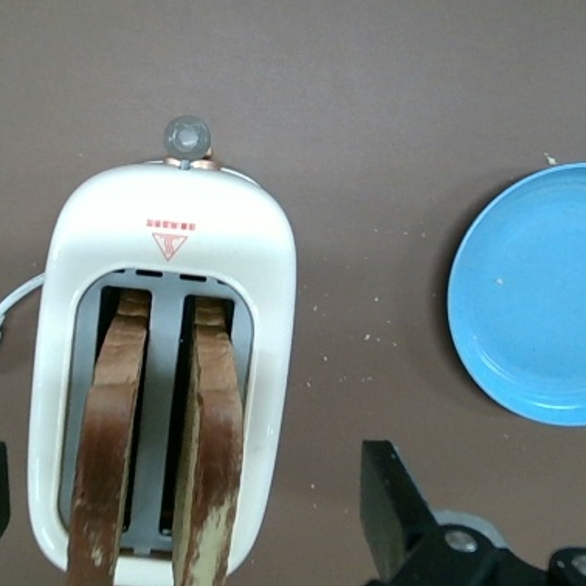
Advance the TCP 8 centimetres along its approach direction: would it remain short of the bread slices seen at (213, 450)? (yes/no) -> no
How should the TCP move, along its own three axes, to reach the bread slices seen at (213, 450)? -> right: 0.6 centimetres, then down: 2.2 centimetres, then forward: 4.9 centimetres
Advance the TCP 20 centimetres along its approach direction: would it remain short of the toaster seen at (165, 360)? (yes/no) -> no
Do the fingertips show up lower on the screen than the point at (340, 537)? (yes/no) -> no
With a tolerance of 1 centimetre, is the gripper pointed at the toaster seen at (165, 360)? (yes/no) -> no
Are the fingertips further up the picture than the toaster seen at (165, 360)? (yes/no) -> no
